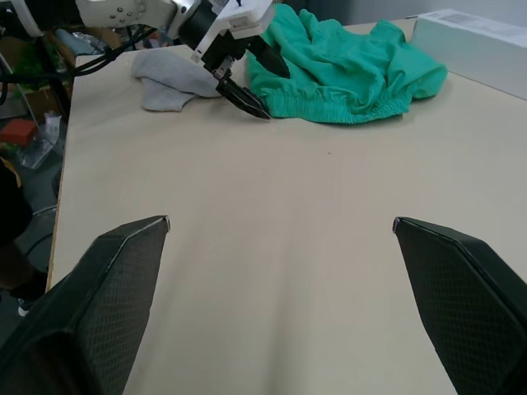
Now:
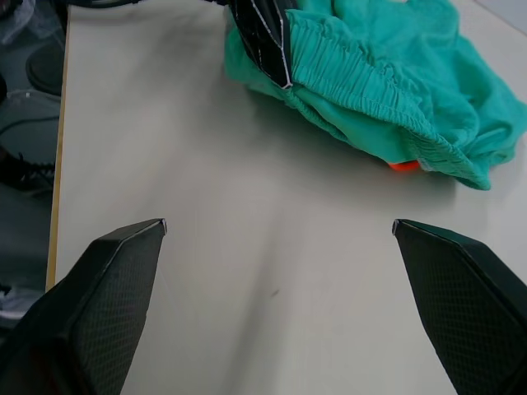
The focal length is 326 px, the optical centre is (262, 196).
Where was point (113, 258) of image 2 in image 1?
on the gripper
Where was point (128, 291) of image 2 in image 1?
on the gripper
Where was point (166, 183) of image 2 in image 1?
[160, 321]
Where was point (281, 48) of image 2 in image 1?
moved
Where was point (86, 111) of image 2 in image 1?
hidden
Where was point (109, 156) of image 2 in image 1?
hidden
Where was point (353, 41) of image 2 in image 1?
moved
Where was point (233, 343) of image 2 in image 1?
out of view
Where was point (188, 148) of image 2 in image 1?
[181, 280]
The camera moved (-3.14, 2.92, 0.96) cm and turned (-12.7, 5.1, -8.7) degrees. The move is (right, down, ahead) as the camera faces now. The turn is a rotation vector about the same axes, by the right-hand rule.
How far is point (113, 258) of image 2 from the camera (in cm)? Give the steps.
In image 1: it moves with the camera, so can't triangulate
Depth ~ 6.8 cm
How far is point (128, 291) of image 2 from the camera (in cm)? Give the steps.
In image 1: it moves with the camera, so can't triangulate
Depth ~ 7.4 cm
